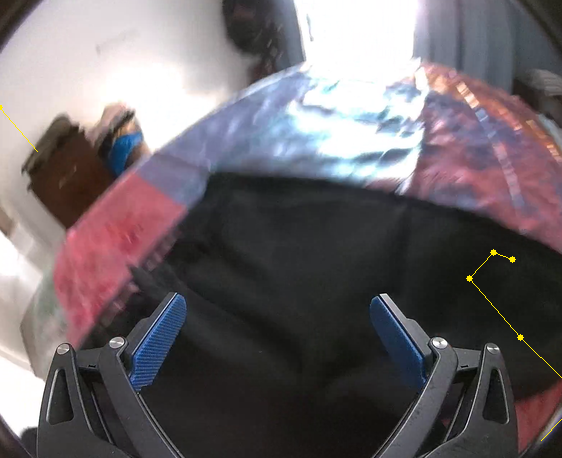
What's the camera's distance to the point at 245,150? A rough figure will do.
About 31 centimetres.
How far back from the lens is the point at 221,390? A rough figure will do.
About 11 centimetres.
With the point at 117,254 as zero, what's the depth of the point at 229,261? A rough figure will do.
About -4 centimetres.
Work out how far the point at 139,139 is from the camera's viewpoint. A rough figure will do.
About 107 centimetres.
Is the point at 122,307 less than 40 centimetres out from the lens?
Yes.
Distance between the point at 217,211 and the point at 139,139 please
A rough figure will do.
About 127 centimetres.
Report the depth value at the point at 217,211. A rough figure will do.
About 22 centimetres.
